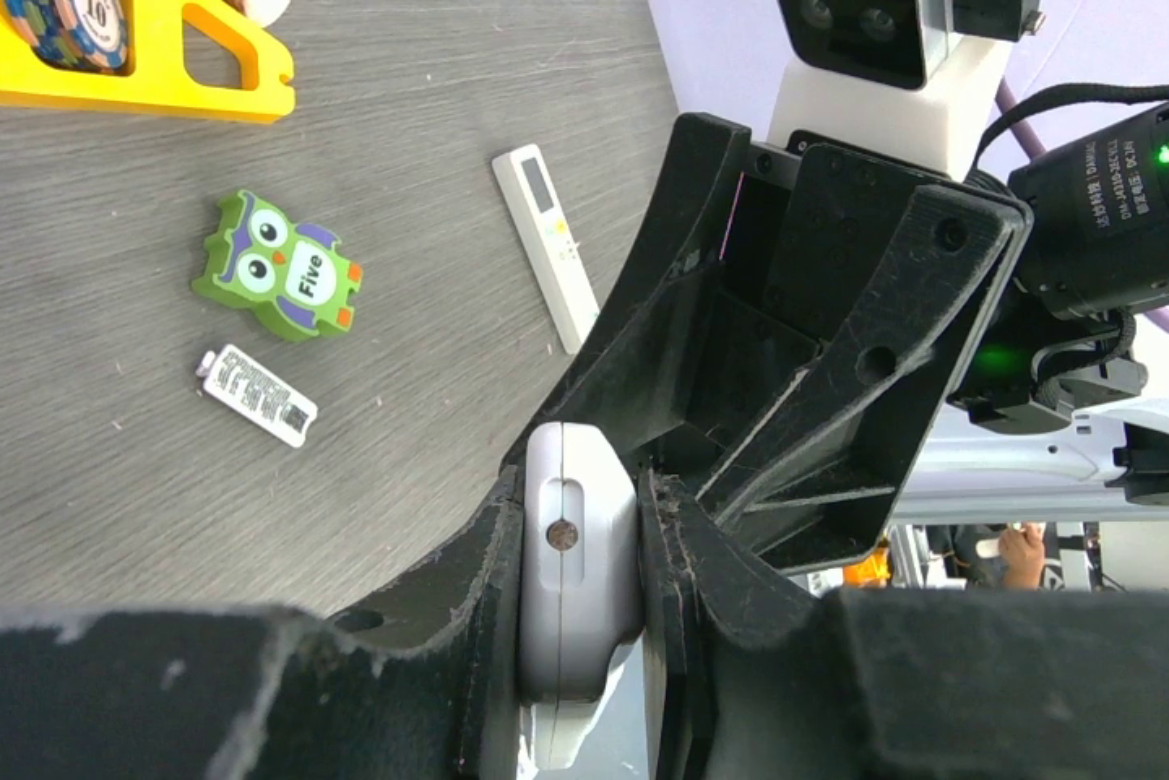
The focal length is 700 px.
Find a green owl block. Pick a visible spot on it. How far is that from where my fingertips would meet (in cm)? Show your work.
Where the fingertips would meet: pixel (593, 478), depth ~ 14.9 cm
Green owl block: pixel (281, 275), depth ~ 31.9 cm
Forward = object depth - fingertip depth = 31.9 - 14.9 = 17.0 cm
Right of the fingertips ~ -14.6 cm
Down from the fingertips ~ -7.2 cm
Distance = sqrt(forward**2 + right**2 + down**2) = sqrt(17.0**2 + (-14.6)**2 + (-7.2)**2) = 23.5 cm
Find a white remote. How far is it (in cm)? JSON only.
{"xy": [520, 169], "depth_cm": 47.8}
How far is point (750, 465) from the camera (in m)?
0.163
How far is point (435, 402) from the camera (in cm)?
41.4
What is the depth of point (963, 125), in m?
0.174
